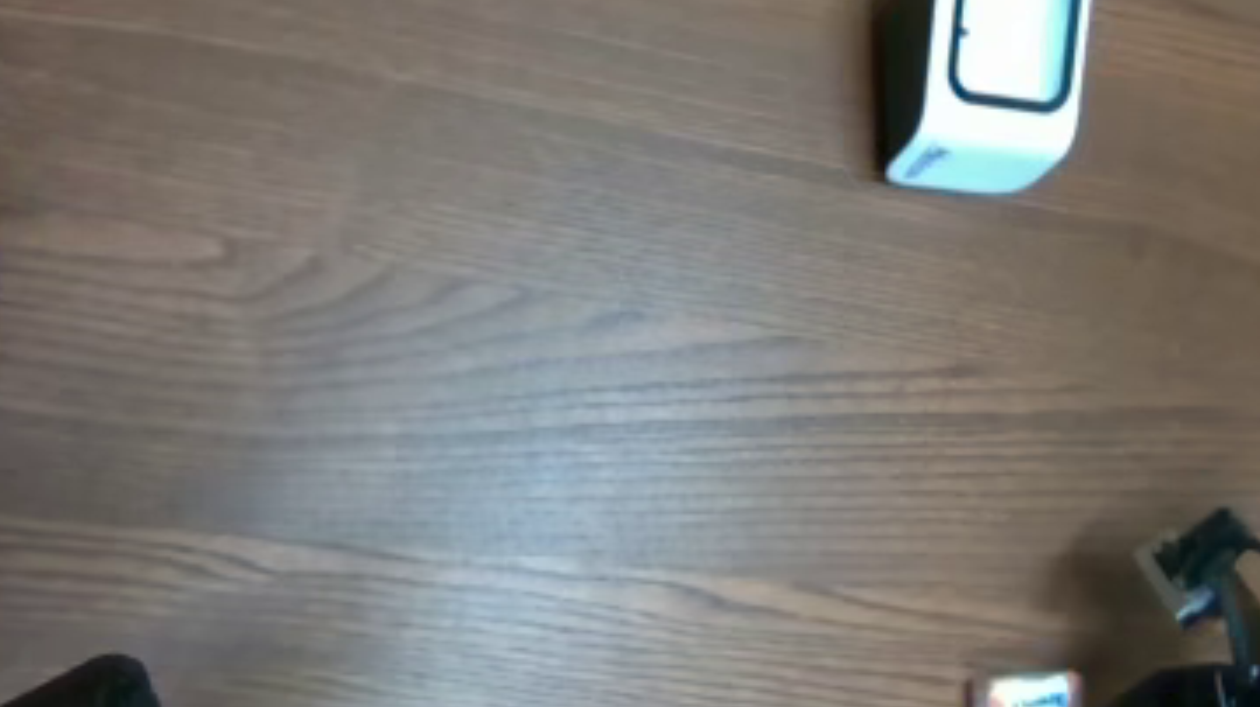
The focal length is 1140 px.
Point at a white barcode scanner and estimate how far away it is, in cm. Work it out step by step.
Position in the image: (985, 19)
Opposite edges: (880, 52), (1083, 52)
Span in the image = 1083 - 880 = 203 px
True span ~ 10.3 cm
Distance = focal length * true span / span in the image = 1140 * 10.3 / 203 = 57.8 cm
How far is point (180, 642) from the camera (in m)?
0.443
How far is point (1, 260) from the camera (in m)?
0.446
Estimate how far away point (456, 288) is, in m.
0.511
